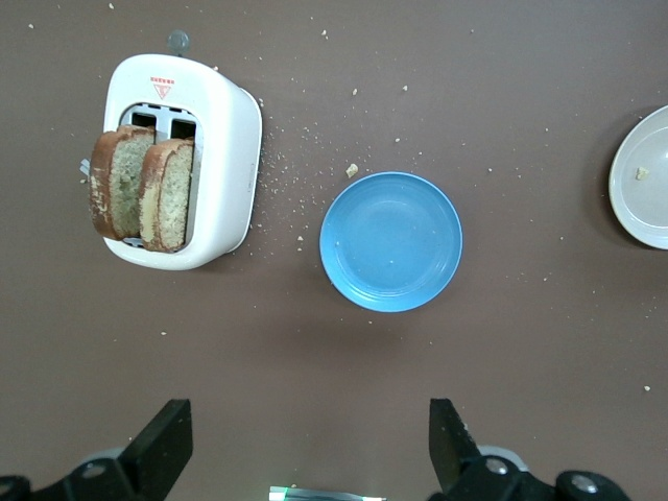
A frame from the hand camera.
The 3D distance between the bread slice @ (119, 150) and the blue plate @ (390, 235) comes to 0.356 m.
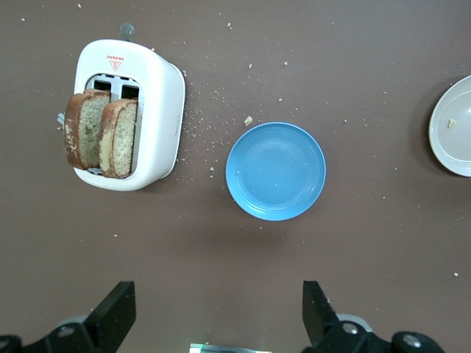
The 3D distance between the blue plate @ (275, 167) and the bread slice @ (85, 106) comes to 0.356 m.
